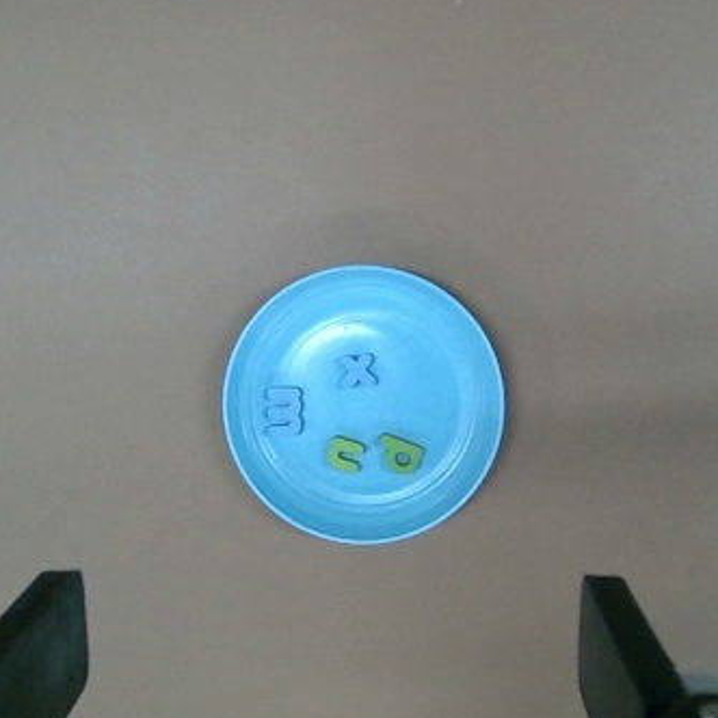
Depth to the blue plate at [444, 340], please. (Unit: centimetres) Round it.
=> About 61 cm
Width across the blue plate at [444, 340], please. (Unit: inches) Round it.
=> About 8 in
